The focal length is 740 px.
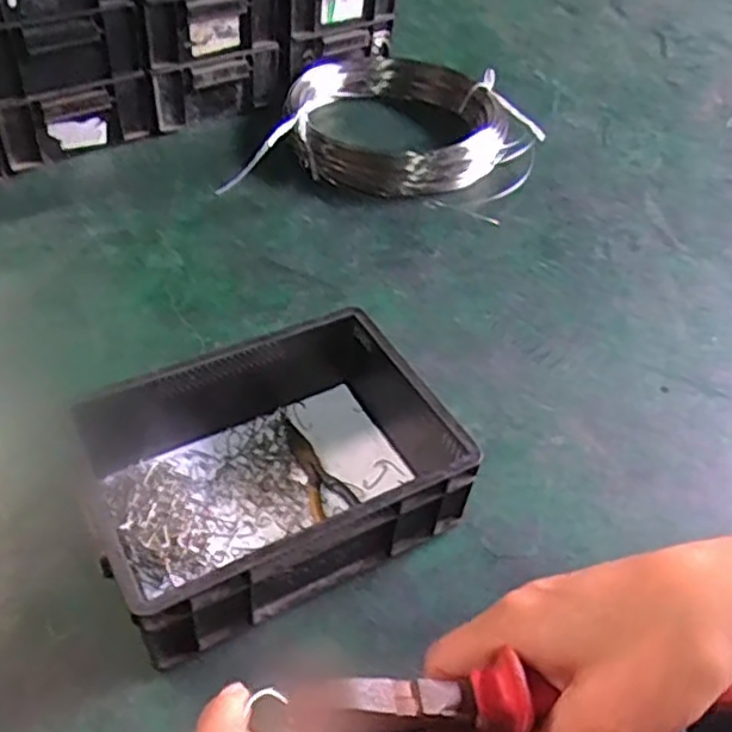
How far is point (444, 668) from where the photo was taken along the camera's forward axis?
0.274 meters

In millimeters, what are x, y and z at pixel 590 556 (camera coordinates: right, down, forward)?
(231, 195, 763)

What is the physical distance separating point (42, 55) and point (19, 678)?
0.877 metres

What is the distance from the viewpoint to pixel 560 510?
0.796 meters

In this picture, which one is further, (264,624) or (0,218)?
(0,218)

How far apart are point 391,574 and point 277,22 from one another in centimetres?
99.8

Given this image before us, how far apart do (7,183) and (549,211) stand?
86.1 cm

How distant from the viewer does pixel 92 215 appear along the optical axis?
112.5cm

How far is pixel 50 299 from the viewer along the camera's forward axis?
97.8cm

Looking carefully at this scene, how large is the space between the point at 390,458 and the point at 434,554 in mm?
125

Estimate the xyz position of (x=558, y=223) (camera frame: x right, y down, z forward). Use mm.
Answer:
(311, -230, 1199)

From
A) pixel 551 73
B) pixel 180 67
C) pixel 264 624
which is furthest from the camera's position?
pixel 551 73

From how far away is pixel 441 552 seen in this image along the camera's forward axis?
0.744 metres

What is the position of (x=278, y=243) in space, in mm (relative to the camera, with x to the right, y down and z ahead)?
(-131, -183, 1113)

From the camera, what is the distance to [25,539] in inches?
29.11

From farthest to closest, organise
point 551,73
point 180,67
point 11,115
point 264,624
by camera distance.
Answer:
point 551,73, point 180,67, point 11,115, point 264,624

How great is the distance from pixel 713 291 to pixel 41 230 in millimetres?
997

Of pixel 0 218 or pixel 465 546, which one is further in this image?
pixel 0 218

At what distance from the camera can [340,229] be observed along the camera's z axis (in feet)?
3.758

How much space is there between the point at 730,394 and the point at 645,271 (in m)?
0.256

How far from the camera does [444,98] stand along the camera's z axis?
1406 mm

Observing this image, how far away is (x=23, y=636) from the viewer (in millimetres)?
658
